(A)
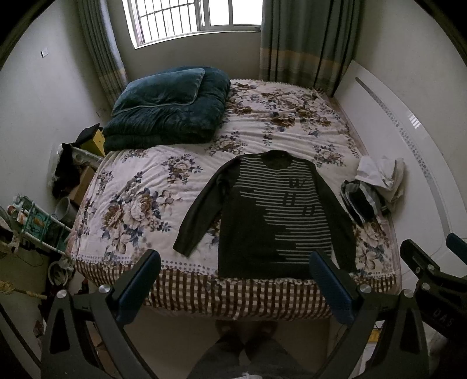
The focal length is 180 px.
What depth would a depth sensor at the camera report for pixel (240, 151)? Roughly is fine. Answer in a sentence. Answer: It's about 103 cm away.
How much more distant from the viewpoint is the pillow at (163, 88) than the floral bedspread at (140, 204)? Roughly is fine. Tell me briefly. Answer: Just about 19 cm.
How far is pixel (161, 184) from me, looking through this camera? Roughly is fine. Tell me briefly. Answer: Somewhere near 90 cm.
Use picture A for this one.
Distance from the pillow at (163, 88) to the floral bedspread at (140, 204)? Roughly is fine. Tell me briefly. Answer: Best guess: 84 cm.
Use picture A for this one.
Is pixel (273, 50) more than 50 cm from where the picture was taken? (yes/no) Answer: Yes
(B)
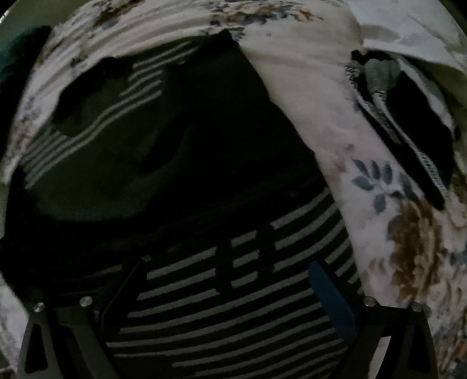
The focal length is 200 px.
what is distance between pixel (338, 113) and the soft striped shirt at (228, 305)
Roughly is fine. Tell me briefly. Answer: About 24 cm.
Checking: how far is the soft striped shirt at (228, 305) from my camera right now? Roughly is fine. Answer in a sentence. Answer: I'd estimate 16 cm.
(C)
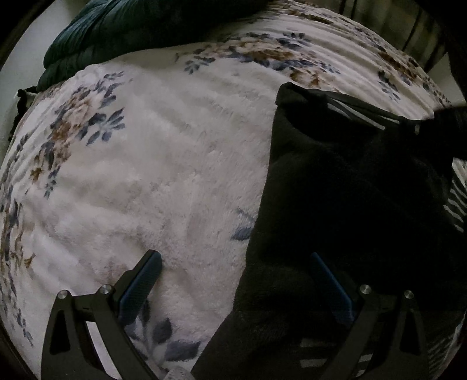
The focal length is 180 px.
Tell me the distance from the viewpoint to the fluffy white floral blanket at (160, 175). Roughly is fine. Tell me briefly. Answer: Close to 13 cm.
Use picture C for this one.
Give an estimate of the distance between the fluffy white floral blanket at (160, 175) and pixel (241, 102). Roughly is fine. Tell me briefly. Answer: Around 10 cm.
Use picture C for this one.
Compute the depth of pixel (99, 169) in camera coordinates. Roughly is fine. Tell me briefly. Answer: Depth: 13 cm.
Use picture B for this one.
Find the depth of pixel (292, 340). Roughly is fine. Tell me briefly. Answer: Somewhere near 14 cm.
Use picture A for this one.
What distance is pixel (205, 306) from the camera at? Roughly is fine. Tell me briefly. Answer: About 62 cm from the camera.
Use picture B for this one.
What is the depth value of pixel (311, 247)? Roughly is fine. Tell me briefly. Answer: Roughly 16 cm.
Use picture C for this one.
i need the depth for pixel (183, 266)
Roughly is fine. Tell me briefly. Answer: About 11 cm.
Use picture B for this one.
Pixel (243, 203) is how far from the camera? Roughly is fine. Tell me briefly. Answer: Estimated at 17 cm.
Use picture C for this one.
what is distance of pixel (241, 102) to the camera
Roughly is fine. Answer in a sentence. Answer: Its depth is about 15 cm.
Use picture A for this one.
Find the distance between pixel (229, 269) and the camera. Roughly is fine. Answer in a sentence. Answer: The depth is 69 cm.
